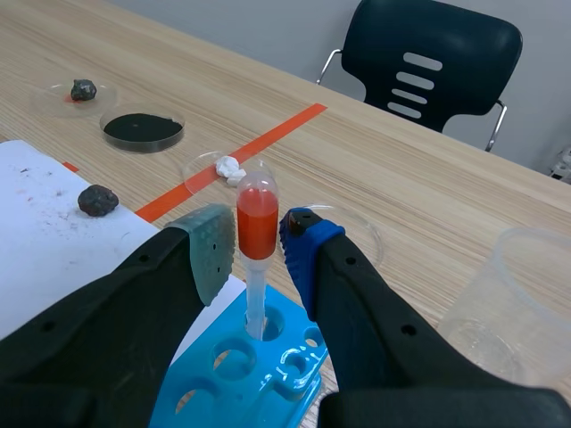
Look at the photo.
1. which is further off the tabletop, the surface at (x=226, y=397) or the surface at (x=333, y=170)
surface at (x=226, y=397)
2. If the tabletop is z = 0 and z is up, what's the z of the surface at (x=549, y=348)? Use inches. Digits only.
3.1
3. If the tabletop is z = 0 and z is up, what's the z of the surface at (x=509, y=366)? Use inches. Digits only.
1.9
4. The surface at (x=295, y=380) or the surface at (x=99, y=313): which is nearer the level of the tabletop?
surface at (x=295, y=380)
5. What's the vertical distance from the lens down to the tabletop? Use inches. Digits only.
8.7
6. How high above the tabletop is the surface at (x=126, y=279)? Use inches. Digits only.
6.1
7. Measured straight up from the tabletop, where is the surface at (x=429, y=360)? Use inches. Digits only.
6.6
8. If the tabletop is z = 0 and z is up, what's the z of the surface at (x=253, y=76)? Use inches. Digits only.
0.0
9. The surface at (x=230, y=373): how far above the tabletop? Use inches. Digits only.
2.7
